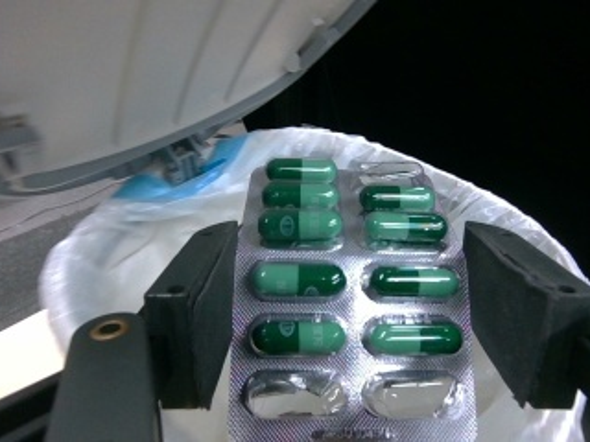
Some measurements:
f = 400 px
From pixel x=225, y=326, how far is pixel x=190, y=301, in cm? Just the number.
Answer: 1.8
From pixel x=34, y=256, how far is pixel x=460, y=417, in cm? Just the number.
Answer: 161.5
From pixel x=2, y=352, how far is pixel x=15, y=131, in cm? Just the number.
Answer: 38.2
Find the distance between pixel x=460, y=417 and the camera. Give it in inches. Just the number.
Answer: 3.0
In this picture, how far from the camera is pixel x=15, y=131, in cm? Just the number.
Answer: 12.4
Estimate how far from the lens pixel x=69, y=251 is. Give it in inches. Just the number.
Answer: 6.7
